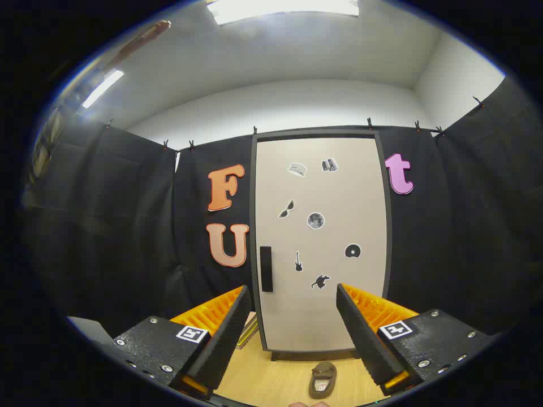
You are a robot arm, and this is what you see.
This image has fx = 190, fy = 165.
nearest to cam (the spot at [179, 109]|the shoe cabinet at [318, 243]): the shoe cabinet at [318, 243]
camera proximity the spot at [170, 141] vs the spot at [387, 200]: the spot at [387, 200]
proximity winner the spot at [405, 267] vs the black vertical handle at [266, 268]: the black vertical handle at [266, 268]
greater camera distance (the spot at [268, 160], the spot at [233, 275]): the spot at [233, 275]
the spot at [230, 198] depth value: 114.1 cm
